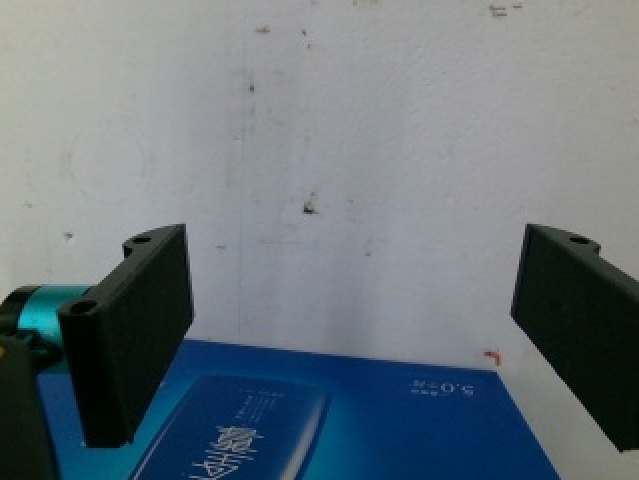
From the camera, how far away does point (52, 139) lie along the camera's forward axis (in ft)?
0.87

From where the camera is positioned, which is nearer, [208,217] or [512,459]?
[512,459]

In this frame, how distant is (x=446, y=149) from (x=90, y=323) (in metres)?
0.21

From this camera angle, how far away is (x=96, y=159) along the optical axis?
0.26m

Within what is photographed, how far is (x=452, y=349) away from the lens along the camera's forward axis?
0.825 feet

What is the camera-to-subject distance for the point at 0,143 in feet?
0.89

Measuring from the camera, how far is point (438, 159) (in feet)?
0.78

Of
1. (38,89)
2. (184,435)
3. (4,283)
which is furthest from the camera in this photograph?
(4,283)

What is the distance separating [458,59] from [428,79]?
1.8cm

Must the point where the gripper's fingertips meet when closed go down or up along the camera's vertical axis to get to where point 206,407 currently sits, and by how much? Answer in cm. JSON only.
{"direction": "down", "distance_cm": 6.6}

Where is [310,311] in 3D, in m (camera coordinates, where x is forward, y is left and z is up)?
(0.259, 0.005, -0.042)

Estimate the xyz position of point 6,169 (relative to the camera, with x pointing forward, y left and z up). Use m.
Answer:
(0.272, 0.199, 0.045)

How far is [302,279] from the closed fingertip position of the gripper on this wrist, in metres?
0.14

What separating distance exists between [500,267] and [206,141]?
7.18 inches

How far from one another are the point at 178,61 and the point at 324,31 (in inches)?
3.37

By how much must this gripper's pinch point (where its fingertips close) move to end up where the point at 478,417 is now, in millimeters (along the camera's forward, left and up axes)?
(85, -64, -74)

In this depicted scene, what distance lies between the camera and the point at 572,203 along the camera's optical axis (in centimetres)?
23.3

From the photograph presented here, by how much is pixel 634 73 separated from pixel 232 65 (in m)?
0.21

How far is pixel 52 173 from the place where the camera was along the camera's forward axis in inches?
10.57

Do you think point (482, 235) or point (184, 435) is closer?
point (184, 435)

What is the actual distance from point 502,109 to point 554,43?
41 millimetres

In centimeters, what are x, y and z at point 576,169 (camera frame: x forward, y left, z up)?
(23.0, -13.6, 3.8)

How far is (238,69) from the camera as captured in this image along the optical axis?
0.805 ft

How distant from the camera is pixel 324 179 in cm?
24.7

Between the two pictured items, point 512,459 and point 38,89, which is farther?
point 38,89

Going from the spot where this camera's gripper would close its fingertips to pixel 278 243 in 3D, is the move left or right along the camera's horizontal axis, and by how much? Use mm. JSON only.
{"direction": "left", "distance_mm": 33}

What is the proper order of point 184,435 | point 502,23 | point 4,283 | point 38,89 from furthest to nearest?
point 4,283 → point 38,89 → point 502,23 → point 184,435
